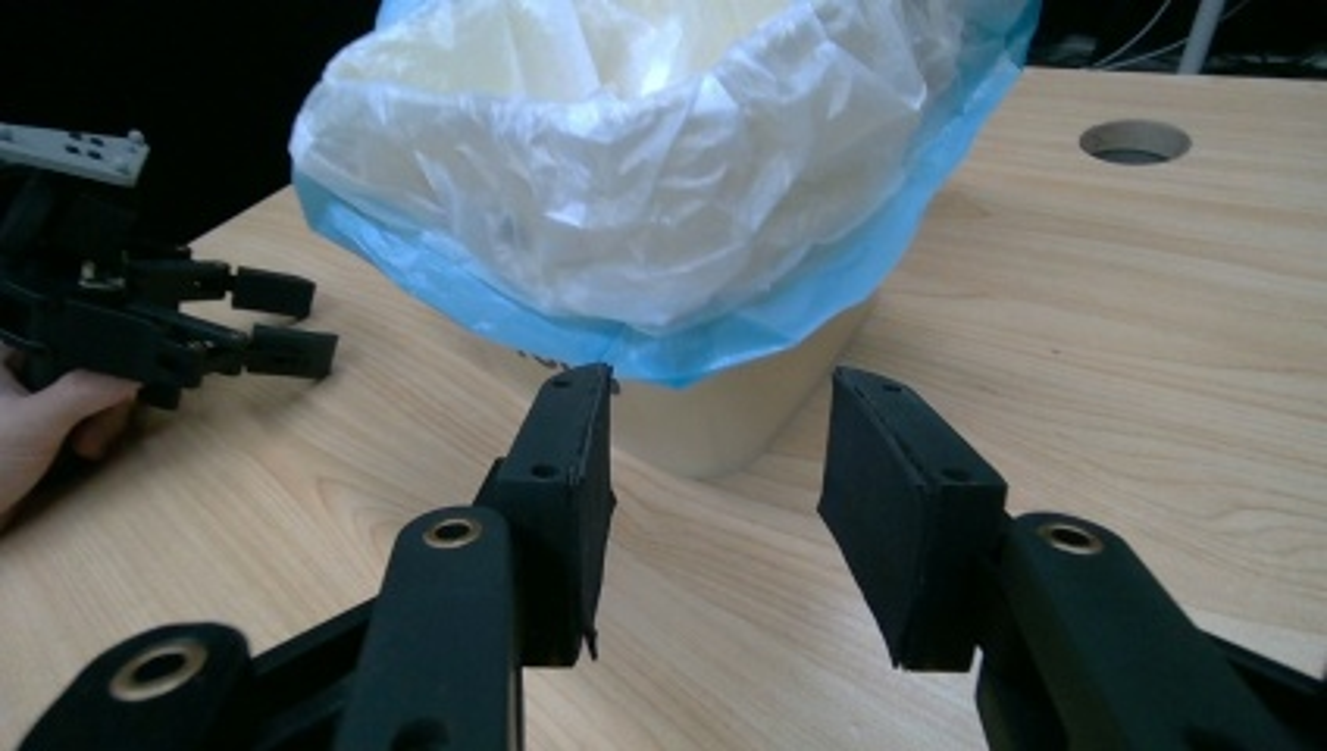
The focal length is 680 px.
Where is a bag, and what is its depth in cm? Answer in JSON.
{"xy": [658, 189], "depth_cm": 15.1}
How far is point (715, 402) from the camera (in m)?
0.23
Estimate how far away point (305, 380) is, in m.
0.35
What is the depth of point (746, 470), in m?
0.25
